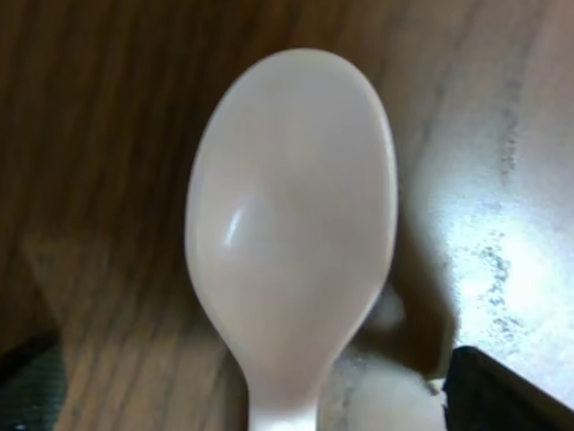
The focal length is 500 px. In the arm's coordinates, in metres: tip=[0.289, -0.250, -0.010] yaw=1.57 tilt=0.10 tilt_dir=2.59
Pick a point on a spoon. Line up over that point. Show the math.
Spoon: at (291, 194)
Going straight down, the gripper lands at: (249, 381)
Error right in the picture: about 0.007 m
Error up in the picture: about 0.038 m
Picture right, in the arm's axes = (cos(yaw), sin(yaw)) = (cos(1.57), sin(1.57)) = (0.001, 1.000)
Picture up, in the arm's axes = (-sin(yaw), cos(yaw)) = (-1.000, 0.001)
Move = error right * picture right + error up * picture up = 0.007 * (0.001, 1.000) + 0.038 * (-1.000, 0.001) = (-0.038, 0.007) m
Goal = tip + move = (0.289, -0.250) + (-0.038, 0.007) = (0.251, -0.243) m
Distance to move = sqrt((-0.038)^2 + 0.007^2) = 0.039 m
Already lined up (within 0.02 m)? 0.039 >= 0.02, so no
